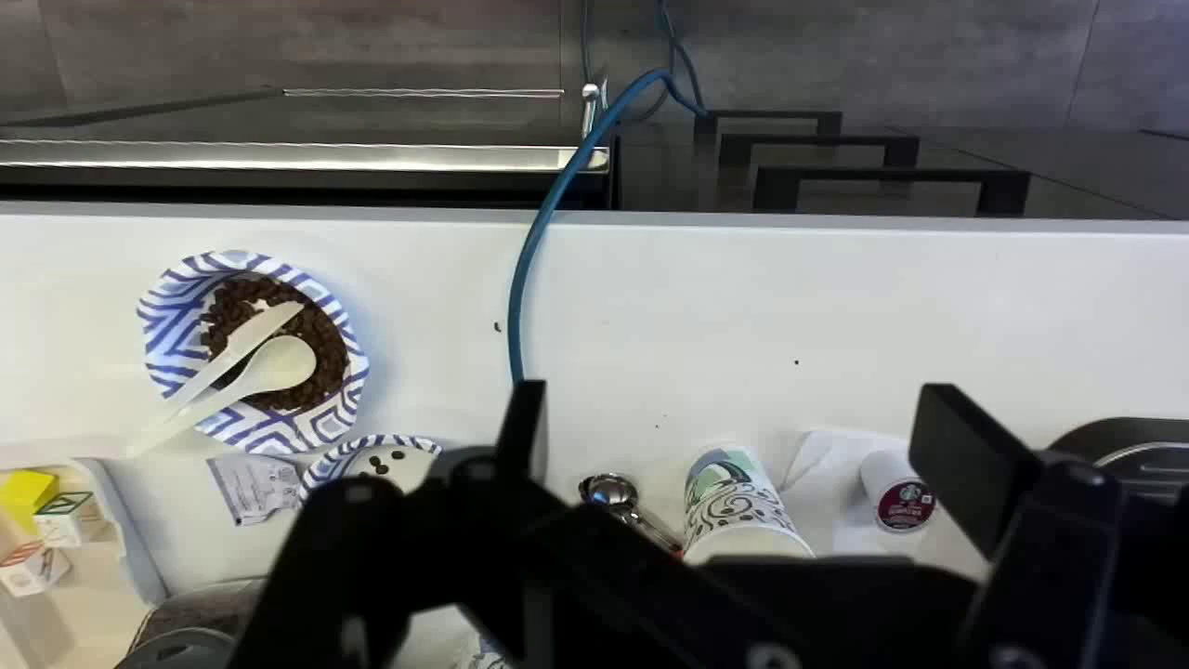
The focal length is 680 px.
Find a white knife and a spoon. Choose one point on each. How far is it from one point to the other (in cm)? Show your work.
White knife: pixel (249, 335), depth ≈ 47.4 cm
Spoon: pixel (282, 363), depth ≈ 48.4 cm
Difference in the image plane ≈ 2.7 cm
Depth difference = 48.4 - 47.4 = 1.0 cm
Distance = √(difference in the image plane² + depth difference²) = √(2.7² + 1.0²) = 2.9 cm
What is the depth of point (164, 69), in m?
1.27
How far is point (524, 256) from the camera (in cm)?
45.4
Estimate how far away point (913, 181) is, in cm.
56.5
